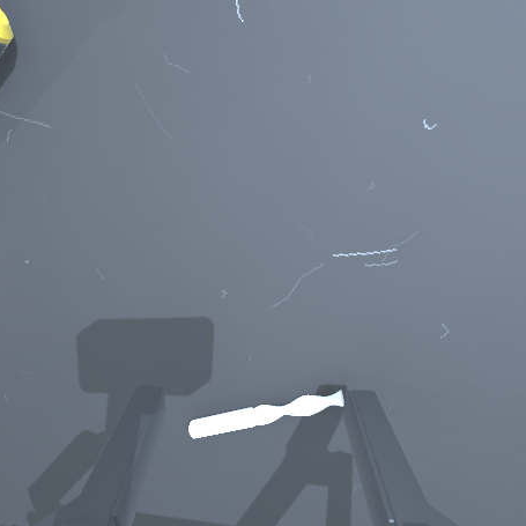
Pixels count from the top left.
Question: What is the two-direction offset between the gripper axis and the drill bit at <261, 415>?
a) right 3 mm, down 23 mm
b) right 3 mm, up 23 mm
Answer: a) right 3 mm, down 23 mm

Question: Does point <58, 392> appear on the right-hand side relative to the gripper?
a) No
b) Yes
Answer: a) No

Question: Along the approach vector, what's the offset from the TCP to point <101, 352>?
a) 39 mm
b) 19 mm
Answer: a) 39 mm

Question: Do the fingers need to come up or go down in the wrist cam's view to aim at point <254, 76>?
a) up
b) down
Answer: a) up

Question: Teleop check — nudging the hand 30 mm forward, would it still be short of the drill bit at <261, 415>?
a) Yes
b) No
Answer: b) No

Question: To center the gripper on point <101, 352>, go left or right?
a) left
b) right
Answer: a) left

